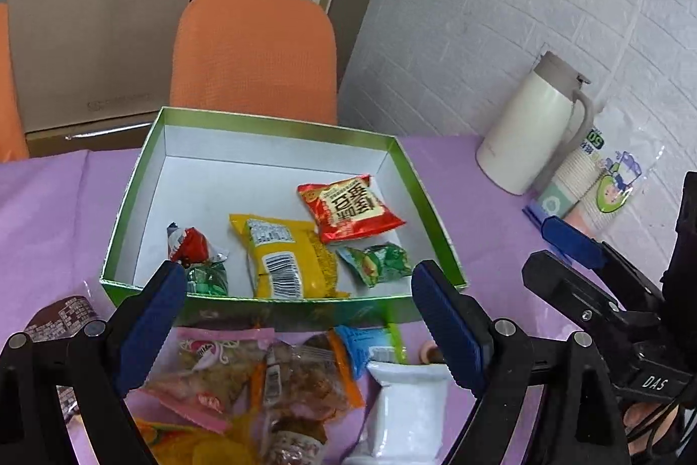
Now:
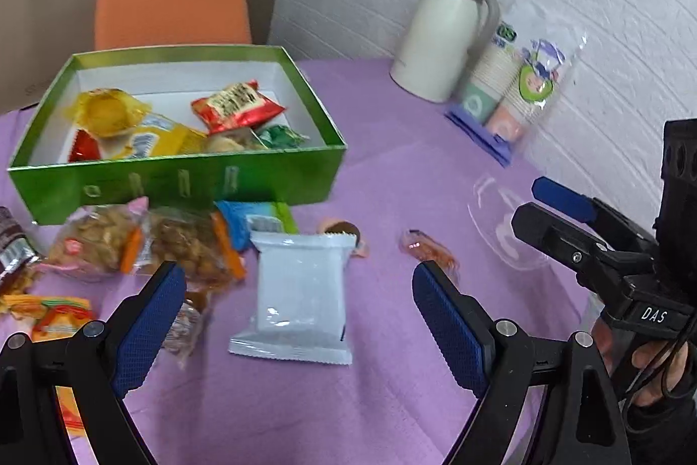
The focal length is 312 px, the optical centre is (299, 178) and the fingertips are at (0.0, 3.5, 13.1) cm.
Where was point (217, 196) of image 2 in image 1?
[338, 322]
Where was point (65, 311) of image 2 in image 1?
[180, 437]
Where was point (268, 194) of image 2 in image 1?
[383, 318]
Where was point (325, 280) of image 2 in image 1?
[431, 412]
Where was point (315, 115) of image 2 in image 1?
[432, 234]
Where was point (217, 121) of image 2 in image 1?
[330, 222]
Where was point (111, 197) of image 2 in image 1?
[227, 318]
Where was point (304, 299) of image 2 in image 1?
[413, 428]
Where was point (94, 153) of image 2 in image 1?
[203, 255]
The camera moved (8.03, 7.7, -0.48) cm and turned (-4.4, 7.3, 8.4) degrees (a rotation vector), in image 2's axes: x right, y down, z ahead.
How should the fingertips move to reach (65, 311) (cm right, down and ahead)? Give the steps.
In image 1: (180, 437)
Lens distortion: too large to triangulate
Depth by eye ≈ 14.0 cm
Right of the camera ≈ -14.6 cm
Down from the camera ≈ 8.3 cm
Offset = (right, down, depth) - fingertips = (-14.6, 8.3, 14.0) - (0.0, 3.5, 13.1) = (-14.6, 4.8, 0.9) cm
Between the fingers? no
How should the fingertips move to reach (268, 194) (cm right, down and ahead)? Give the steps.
In image 1: (383, 318)
Lens distortion: too large to triangulate
Depth by eye ≈ 25.7 cm
Right of the camera = (x - centre x) × depth / focal length = (268 - 299) × 25.7 / 312 = -2.6 cm
Down from the camera = (y - centre y) × depth / focal length = (194 - 178) × 25.7 / 312 = 1.3 cm
Offset = (right, down, depth) - fingertips = (-2.6, 1.3, 25.7) - (0.0, 3.5, 13.1) = (-2.6, -2.2, 12.6) cm
Between the fingers? no
